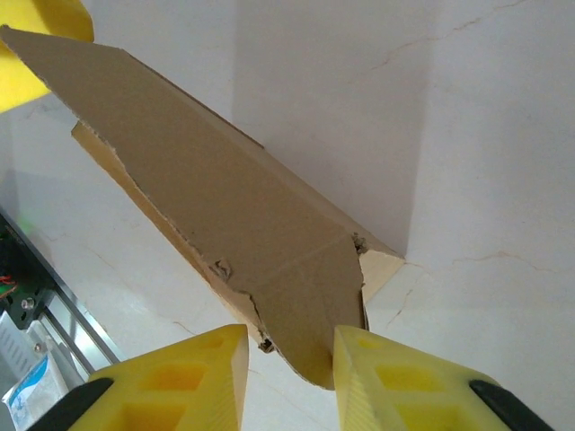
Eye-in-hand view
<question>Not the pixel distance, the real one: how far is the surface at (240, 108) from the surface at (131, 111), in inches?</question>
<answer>I get 7.9 inches.</answer>
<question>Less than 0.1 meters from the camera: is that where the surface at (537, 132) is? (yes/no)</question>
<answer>no</answer>
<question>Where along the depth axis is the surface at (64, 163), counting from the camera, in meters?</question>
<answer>0.419 meters from the camera.</answer>
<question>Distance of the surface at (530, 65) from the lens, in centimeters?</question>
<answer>I'd estimate 23.1 centimeters.</answer>
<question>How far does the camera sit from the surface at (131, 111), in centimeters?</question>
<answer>13.1 centimeters from the camera.</answer>
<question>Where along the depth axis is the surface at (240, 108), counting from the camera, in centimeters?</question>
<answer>The camera is 32.3 centimeters from the surface at (240, 108).</answer>
